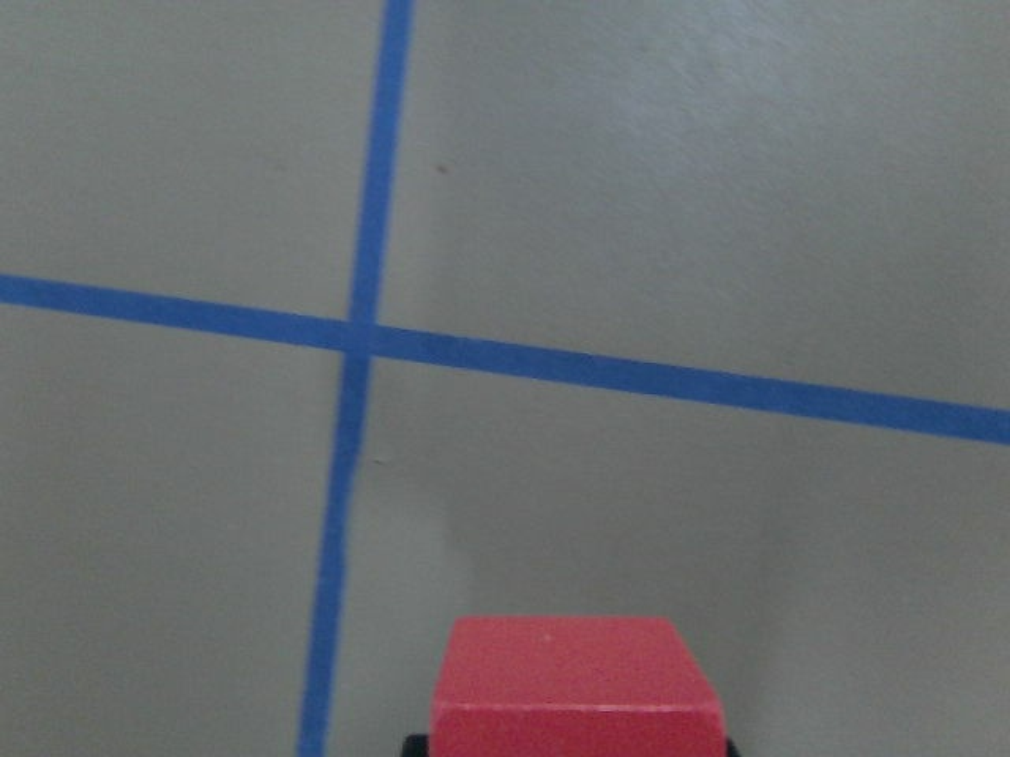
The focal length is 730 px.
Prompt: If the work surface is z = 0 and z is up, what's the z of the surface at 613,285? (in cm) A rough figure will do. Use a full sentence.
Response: Relative to the work surface, the height of the surface at 613,285 is 0 centimeters.

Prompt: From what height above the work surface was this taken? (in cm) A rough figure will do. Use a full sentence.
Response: The camera is 26 centimeters above the work surface.

